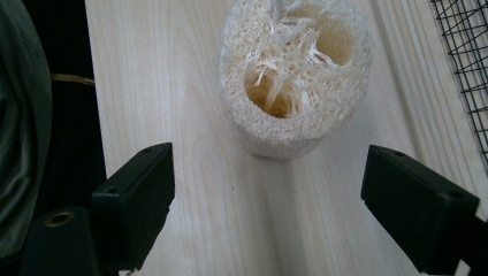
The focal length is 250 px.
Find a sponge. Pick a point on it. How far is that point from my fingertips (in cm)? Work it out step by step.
Where the fingertips would meet: at (263, 152), depth ≈ 11.2 cm
Sponge: at (296, 81), depth ≈ 9.2 cm
Ahead = object depth - fingertip depth = 9.2 - 11.2 = -2.0 cm
Right of the fingertips ≈ 1.1 cm
Down from the fingertips ≈ -2.8 cm
Distance = √(ahead² + right² + down²) = √((-2.0)² + 1.1² + (-2.8)²) = 3.6 cm
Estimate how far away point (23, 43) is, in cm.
27.7
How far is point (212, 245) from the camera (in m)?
0.162
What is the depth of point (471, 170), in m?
0.156
